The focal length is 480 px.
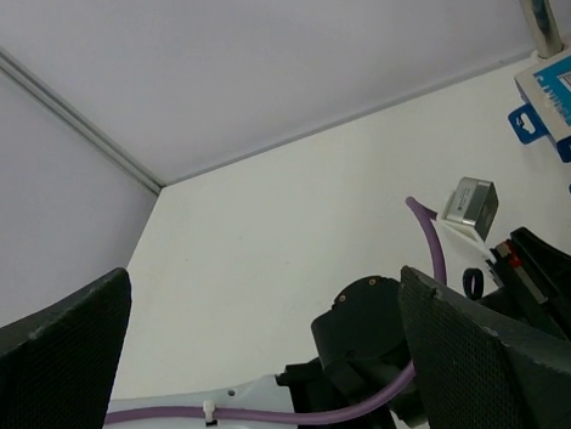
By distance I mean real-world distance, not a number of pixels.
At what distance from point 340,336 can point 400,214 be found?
1.219ft

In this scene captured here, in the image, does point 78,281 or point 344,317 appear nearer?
point 344,317

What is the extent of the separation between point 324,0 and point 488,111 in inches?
10.92

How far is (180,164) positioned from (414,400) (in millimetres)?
864

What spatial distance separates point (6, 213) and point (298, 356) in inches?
25.02

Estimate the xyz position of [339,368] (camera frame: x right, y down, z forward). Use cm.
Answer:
(3.2, 9.2, 28.3)

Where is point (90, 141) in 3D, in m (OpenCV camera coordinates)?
(-0.435, -0.162, 1.038)

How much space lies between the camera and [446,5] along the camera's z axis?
65.2 cm

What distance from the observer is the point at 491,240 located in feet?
1.743

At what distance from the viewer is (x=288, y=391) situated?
34.3 cm

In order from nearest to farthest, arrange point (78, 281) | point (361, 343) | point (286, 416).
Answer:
point (361, 343) < point (286, 416) < point (78, 281)

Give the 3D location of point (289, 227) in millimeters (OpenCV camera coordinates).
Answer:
(6, 21, 750)

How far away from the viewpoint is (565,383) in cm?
6.8

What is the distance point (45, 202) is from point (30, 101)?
211 mm

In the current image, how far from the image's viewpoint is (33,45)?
0.869 m

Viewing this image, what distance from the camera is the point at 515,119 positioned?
496 millimetres

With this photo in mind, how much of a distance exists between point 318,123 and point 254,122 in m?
0.126

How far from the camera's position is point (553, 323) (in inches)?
11.38

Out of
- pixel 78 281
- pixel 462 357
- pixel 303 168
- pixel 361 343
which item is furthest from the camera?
pixel 78 281

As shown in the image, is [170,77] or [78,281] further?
[78,281]

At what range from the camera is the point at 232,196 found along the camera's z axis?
35.58 inches

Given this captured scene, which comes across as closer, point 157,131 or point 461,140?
point 461,140

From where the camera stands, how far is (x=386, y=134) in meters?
0.741
